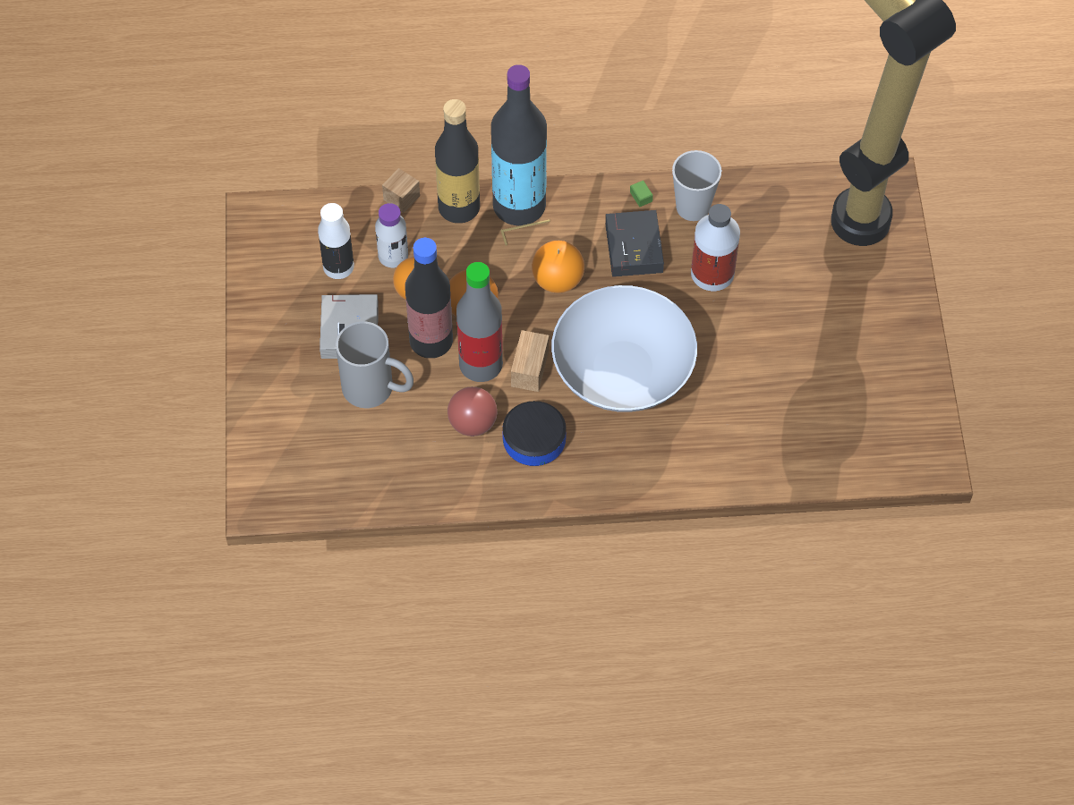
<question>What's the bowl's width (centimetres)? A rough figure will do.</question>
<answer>19 cm</answer>
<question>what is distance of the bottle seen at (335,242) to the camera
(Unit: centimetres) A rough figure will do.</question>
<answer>323 cm</answer>
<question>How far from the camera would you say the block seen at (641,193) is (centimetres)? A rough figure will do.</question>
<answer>336 cm</answer>
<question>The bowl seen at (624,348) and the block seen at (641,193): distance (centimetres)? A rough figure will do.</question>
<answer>25 cm</answer>
